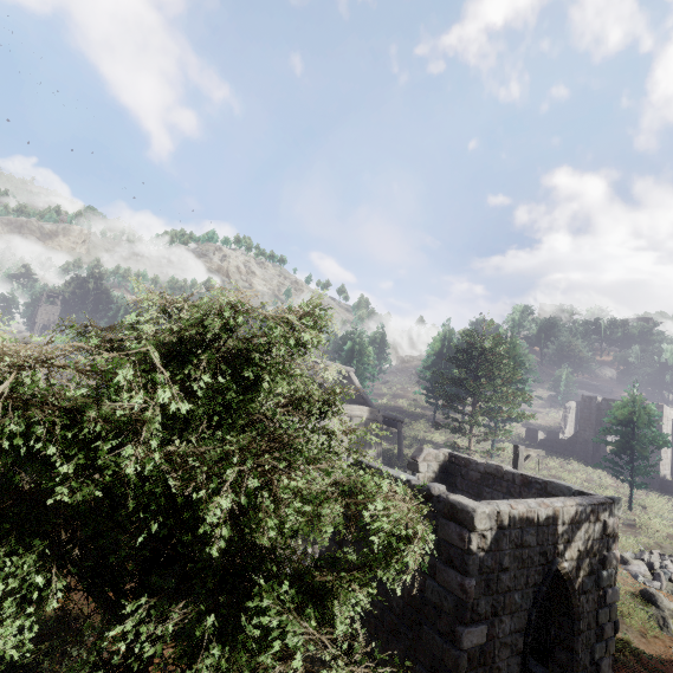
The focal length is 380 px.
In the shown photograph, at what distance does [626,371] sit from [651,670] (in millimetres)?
87898

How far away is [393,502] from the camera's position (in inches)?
162

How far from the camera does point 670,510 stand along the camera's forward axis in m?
26.5

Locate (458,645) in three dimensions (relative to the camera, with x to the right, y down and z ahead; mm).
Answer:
(2241, 5736, 7090)

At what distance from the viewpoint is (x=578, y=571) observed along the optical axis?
9.28m

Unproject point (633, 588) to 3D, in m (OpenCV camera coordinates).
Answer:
(11.58, 9.92, 15.23)

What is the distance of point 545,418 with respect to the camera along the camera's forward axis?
56.5 m

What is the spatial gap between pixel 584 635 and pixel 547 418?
54810 mm

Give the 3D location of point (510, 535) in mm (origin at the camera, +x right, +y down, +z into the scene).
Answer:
(3591, 4153, 7979)

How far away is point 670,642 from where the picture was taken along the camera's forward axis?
12549 mm

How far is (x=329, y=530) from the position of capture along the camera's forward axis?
12.2ft

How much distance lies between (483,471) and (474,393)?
11.9m

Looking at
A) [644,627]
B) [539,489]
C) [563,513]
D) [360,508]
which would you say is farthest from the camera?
[644,627]

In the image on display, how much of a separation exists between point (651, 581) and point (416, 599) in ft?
46.5

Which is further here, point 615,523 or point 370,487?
point 615,523

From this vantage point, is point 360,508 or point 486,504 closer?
point 360,508

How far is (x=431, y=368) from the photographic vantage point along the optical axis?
42.5 metres

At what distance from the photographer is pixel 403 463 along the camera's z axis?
2802 centimetres

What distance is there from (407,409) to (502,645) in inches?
1794

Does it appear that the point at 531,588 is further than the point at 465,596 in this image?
Yes

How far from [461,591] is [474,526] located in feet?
3.97

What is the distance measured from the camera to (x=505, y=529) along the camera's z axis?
791 centimetres

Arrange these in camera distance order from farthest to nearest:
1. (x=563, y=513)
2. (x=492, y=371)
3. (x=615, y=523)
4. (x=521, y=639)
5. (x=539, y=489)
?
(x=492, y=371) → (x=539, y=489) → (x=615, y=523) → (x=563, y=513) → (x=521, y=639)
